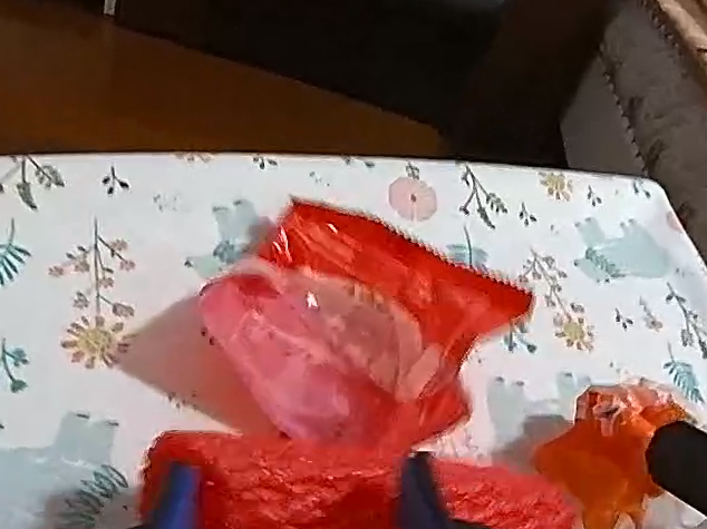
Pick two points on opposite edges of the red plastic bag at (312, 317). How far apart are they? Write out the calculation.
Actual size ≈ 7.8 cm
Edges: (226, 276), (462, 389)
Apparent size = √((462 − 226)² + (389 − 276)²) = 262 px
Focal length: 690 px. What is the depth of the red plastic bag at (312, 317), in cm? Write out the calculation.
Distance = focal length × actual size ÷ apparent size = 690 × 7.8 ÷ 262 = 20.5 cm
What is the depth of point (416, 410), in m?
0.191
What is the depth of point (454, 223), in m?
0.286
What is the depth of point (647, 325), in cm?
28.1
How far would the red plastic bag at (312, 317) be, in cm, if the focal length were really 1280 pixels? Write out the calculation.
Distance = focal length × actual size ÷ apparent size = 1280 × 7.8 ÷ 262 = 38.1 cm
